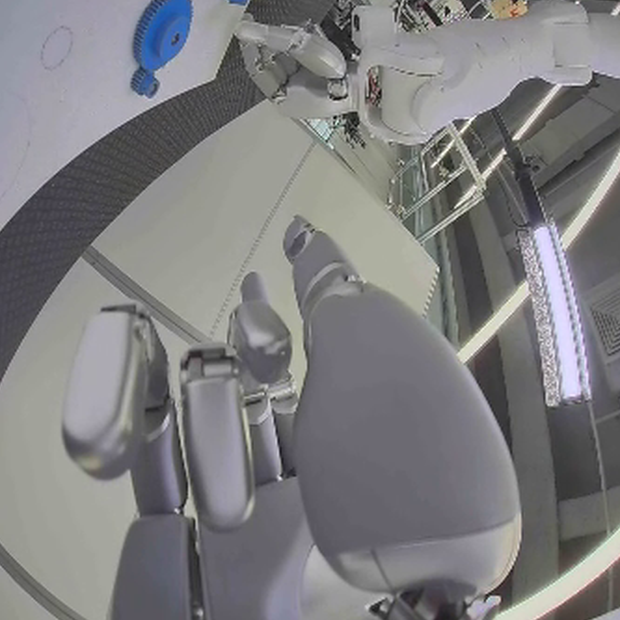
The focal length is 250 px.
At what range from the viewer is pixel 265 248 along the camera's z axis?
1251 millimetres

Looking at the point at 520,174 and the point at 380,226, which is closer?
the point at 520,174

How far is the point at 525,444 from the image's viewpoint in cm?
157.3

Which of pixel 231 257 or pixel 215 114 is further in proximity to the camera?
pixel 231 257

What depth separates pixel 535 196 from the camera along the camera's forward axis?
1.600ft

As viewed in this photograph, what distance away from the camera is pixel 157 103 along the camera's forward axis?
0.742ft

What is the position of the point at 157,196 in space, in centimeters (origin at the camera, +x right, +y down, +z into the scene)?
(-69.7, -41.7, 99.9)

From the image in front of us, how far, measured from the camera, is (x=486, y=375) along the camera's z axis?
2060 mm

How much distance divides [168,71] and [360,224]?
123.2 centimetres

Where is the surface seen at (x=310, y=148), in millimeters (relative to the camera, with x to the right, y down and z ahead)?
(-7, -706, 1276)

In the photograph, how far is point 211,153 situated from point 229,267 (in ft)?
1.500

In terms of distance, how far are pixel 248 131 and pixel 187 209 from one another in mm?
441

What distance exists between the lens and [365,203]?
1.345 metres

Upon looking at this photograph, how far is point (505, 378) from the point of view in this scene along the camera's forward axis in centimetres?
198.9

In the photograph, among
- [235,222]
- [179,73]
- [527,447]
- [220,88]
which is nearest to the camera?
[179,73]

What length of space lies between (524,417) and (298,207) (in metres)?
2.351

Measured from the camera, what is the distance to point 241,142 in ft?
3.755
